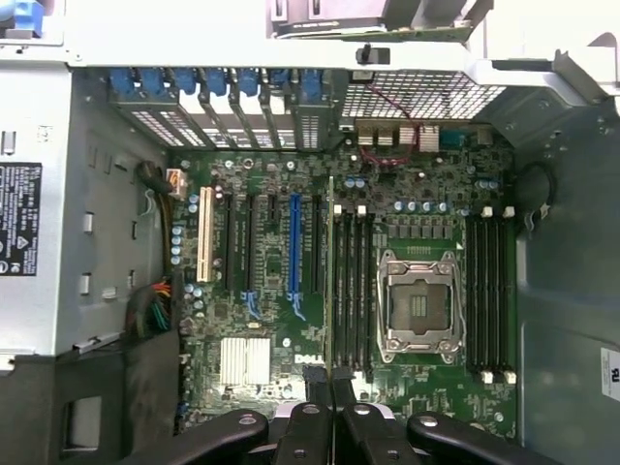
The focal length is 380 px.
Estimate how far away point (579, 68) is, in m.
0.22
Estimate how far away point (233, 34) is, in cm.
38.4
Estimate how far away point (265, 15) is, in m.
0.39
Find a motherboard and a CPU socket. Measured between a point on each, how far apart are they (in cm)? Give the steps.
Motherboard: pixel (339, 257), depth: about 35.4 cm
CPU socket: pixel (420, 309), depth: about 34.9 cm
Difference in the image plane: about 8.8 cm
Depth difference = 35.4 - 34.9 = 0.5 cm
Total distance = sqrt(difference in the image plane^2 + depth difference^2) = sqrt(8.8^2 + 0.5^2) = 8.8 cm
